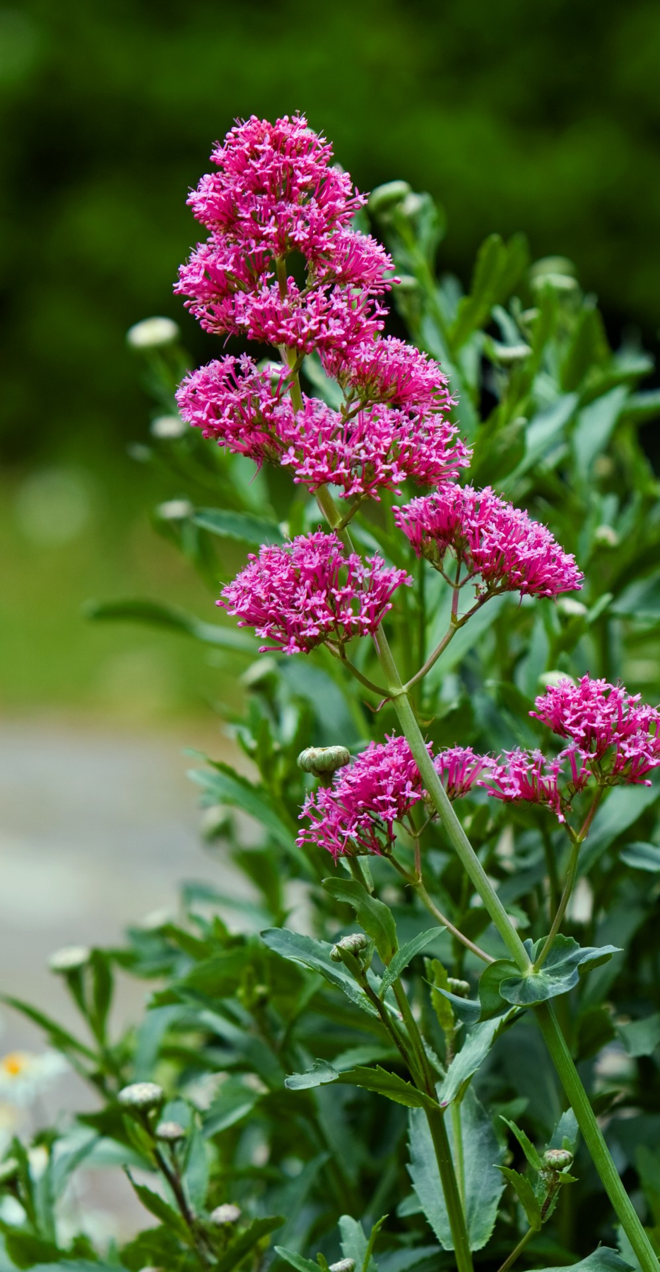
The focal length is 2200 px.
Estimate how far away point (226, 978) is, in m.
0.61
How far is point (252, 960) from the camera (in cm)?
60.7
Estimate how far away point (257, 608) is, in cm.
45.8
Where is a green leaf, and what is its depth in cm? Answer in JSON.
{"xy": [171, 622], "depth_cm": 73.5}
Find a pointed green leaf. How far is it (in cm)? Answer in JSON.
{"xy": [473, 1173], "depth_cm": 52.4}
